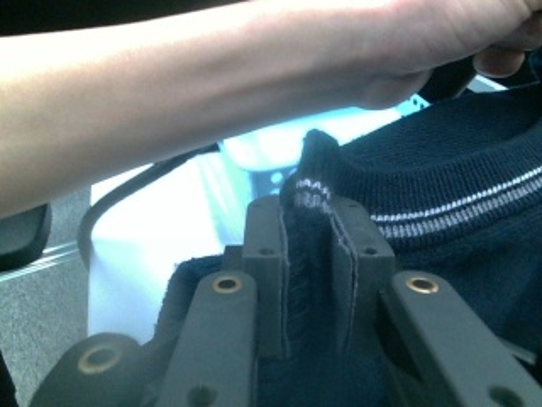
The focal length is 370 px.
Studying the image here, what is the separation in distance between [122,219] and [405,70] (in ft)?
0.94

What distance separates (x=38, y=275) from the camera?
3.789 ft

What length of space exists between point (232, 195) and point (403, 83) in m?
0.24

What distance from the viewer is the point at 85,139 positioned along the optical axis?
0.14m

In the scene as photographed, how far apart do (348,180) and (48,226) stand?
0.879 ft

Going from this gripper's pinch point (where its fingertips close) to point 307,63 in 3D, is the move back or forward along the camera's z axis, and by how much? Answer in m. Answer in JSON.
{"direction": "forward", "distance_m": 0.032}

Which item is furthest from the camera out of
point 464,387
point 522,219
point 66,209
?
point 66,209

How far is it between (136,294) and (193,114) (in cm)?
18.9

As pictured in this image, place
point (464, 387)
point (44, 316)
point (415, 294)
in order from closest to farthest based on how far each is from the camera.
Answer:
point (464, 387)
point (415, 294)
point (44, 316)

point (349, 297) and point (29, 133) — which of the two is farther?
point (29, 133)

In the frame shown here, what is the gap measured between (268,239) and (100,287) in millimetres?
251

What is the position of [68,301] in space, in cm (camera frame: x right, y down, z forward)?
(-60.6, 29.2, 108.7)

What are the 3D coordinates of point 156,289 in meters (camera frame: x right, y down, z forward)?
(-0.090, 0.067, 0.288)

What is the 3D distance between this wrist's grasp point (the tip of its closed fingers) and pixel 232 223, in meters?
0.24

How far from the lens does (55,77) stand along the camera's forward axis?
0.13m

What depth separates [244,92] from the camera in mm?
146

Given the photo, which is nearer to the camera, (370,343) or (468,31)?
(370,343)

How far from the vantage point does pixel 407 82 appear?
0.16 metres

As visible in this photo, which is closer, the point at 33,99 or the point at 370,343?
the point at 370,343

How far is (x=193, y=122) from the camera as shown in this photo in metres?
0.15

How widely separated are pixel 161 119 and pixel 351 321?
10.7cm

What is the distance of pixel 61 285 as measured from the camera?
1.13 meters

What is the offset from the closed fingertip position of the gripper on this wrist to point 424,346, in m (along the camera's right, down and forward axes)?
(0.015, 0.013, -0.057)

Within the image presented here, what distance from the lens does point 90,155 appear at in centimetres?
14.6

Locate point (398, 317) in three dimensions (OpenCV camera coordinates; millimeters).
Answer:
(23, 20, 65)

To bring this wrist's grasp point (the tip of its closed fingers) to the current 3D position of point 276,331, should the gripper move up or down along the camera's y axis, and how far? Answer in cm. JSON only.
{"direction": "down", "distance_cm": 1.8}

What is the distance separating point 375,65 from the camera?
14.9 cm
